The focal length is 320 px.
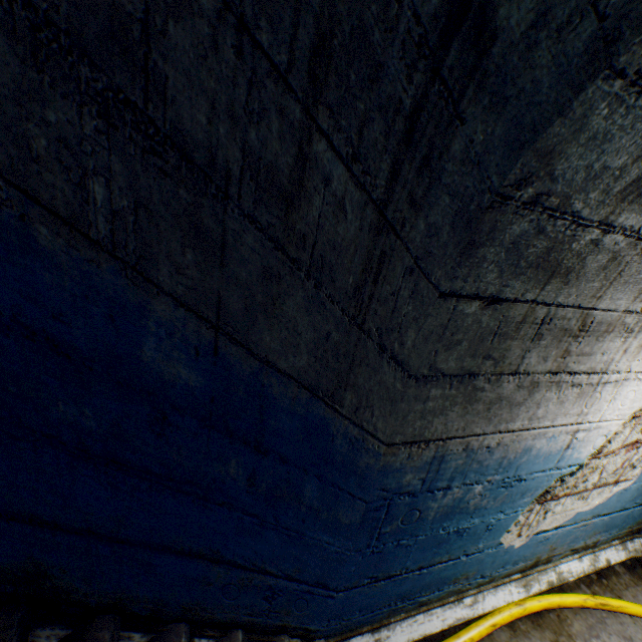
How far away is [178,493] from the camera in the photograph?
1.08 m

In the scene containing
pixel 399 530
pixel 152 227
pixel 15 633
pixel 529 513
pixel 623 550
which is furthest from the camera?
pixel 623 550

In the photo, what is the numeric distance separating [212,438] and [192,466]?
4.9 inches

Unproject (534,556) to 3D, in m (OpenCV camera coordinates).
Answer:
(1.58, 1.74, 2.38)

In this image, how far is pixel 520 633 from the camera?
86.7 inches

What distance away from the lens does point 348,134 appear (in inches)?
30.5

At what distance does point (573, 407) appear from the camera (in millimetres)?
1698

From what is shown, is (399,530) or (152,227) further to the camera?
(399,530)

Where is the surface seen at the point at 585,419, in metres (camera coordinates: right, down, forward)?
(1.48, 0.55, 1.79)

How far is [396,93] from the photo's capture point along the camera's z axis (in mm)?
742

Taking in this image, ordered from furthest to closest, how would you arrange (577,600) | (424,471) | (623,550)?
(623,550)
(577,600)
(424,471)

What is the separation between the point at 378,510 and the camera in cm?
150

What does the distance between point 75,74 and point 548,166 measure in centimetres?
110

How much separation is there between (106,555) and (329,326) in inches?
42.5

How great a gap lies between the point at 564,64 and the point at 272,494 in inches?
58.6

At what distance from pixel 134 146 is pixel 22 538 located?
116cm

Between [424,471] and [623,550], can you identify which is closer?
[424,471]

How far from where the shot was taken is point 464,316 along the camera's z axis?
1165mm

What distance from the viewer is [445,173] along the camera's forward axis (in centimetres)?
86

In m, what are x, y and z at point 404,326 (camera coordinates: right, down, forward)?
(0.29, 0.02, 1.10)

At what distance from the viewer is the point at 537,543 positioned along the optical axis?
2297 millimetres

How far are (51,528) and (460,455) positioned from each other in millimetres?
1590

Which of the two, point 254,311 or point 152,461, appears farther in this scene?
point 152,461
